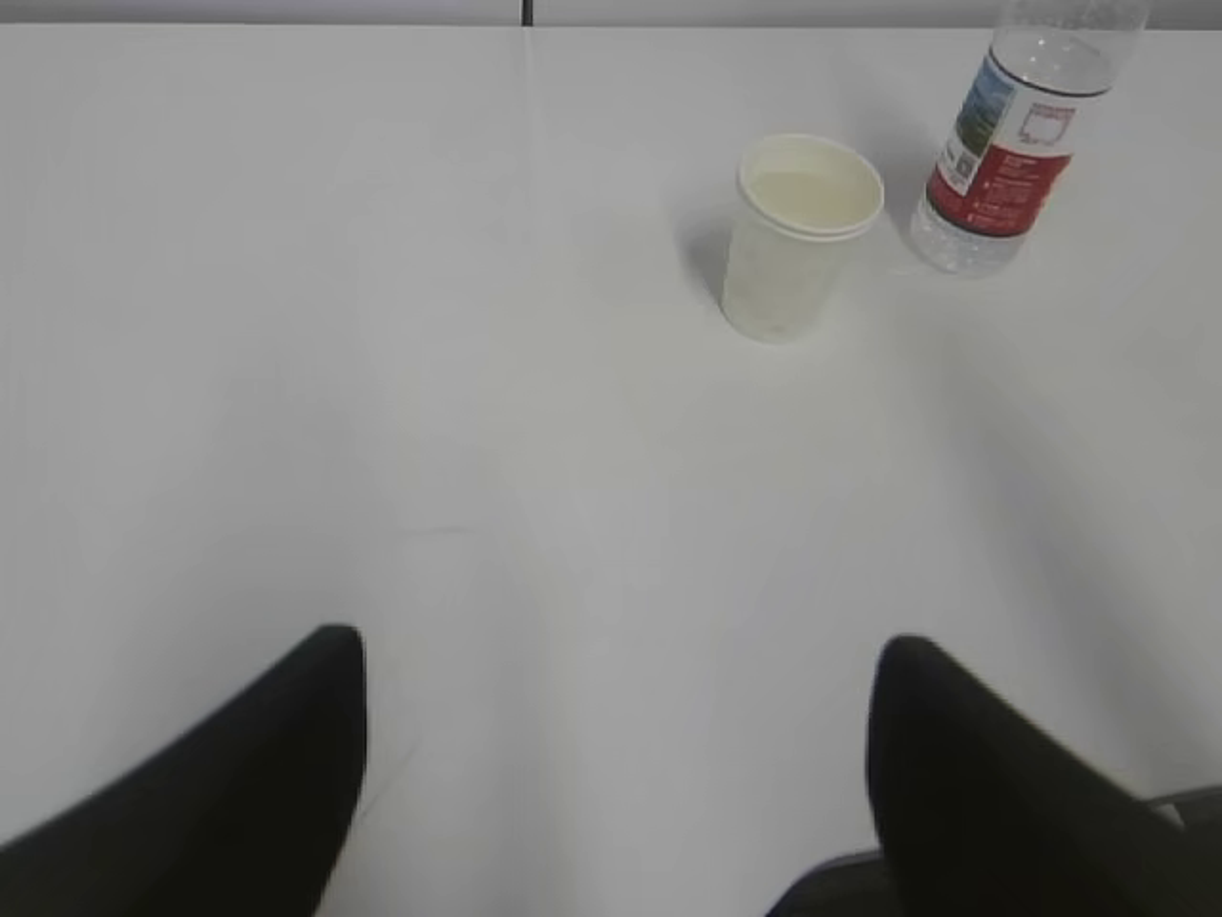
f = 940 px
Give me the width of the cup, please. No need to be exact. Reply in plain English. Looks like 60 millimetres.
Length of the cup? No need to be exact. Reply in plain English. Somewhere around 104 millimetres.
